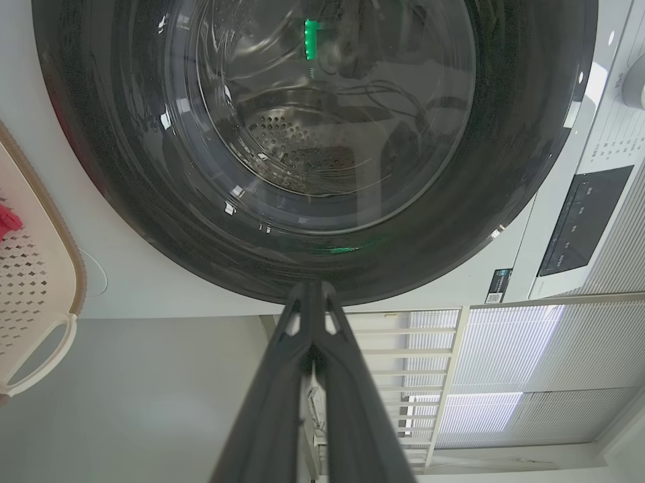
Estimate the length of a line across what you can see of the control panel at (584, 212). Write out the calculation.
Actual size ≈ 15.4 cm
Edges: (557, 273), (604, 170)
Size in the image = √((604 − 557)² + (273 − 170)²) = 113 px
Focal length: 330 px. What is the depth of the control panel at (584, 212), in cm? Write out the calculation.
Distance from the camera = focal length × actual size / size in the image = 330 × 15.4 / 113 = 45.0 cm
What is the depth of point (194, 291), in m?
0.470
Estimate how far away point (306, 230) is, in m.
0.419
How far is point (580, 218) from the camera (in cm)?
41.4
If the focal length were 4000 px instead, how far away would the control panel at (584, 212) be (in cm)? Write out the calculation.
Distance from the camera = focal length × actual size / size in the image = 4000 × 15.4 / 113 = 545.1 cm
